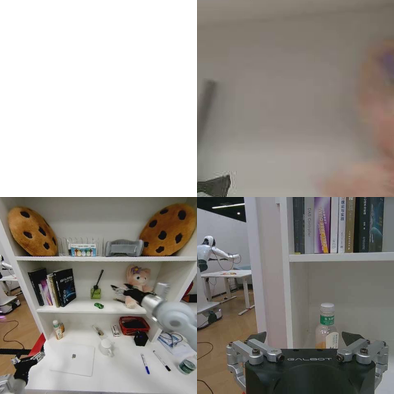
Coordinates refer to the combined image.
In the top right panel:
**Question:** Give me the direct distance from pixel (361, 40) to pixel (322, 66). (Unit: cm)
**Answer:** 1.3 centimeters

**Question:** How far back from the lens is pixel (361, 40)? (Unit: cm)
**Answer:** 10.0 centimeters

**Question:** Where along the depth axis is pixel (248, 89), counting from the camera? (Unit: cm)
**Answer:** 10.9 centimeters

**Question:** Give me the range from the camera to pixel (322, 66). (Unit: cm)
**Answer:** 10.3 centimeters

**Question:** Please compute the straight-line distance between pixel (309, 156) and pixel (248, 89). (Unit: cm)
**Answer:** 2.6 centimeters

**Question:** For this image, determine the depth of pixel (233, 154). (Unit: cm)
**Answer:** 11.1 centimeters

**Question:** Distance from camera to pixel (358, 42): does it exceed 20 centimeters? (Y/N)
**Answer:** N

